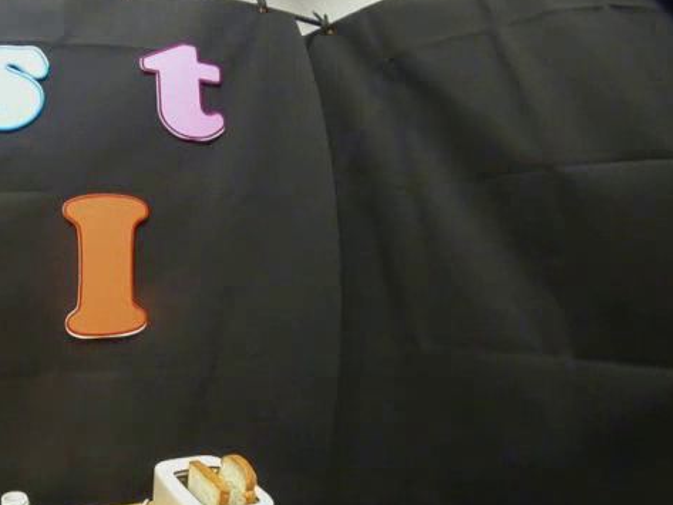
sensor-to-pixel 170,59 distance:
93 cm
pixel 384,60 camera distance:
108 cm
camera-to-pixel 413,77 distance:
102 cm
